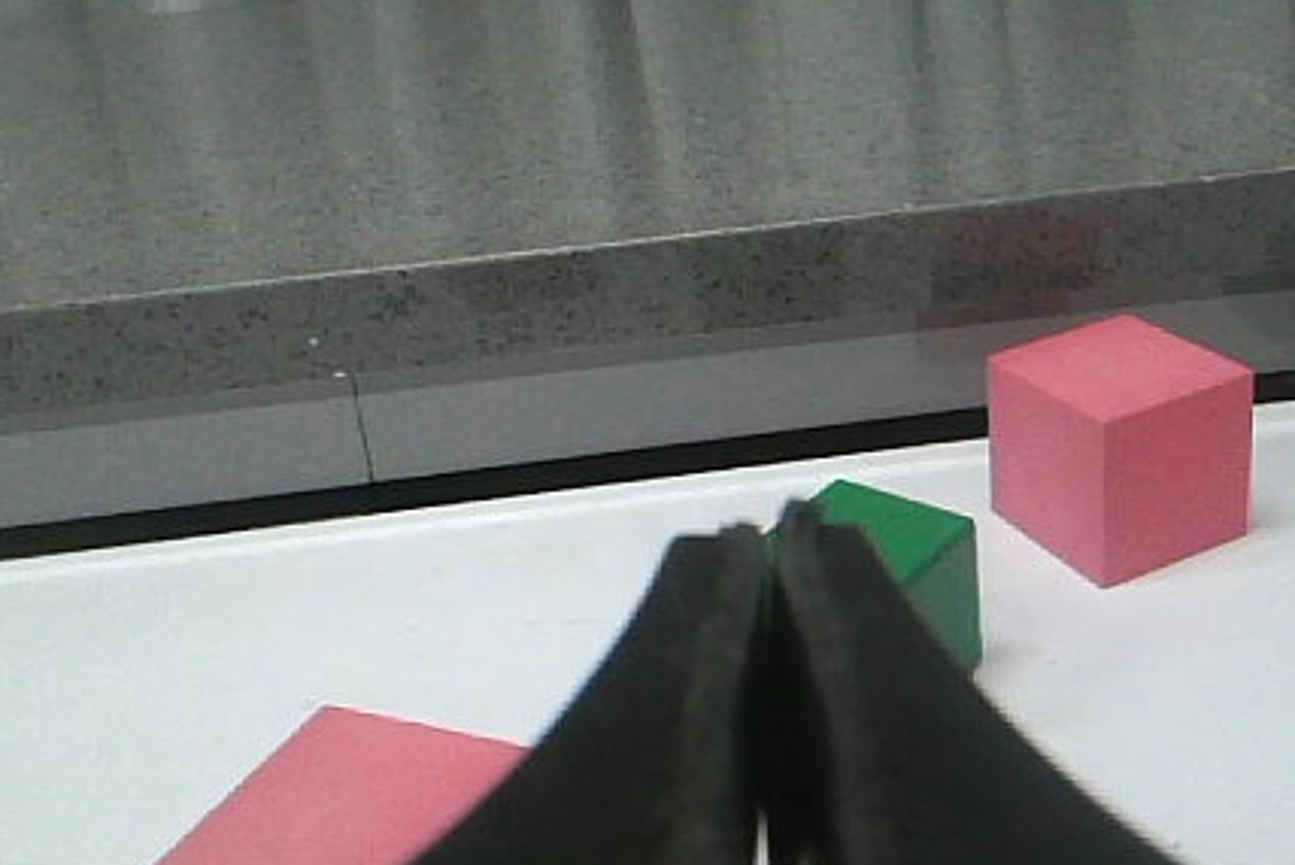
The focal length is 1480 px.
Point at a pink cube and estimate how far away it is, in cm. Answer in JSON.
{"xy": [1120, 423], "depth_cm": 45.2}
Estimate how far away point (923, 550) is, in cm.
41.0
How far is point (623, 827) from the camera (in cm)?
7.5
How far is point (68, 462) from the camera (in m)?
0.548
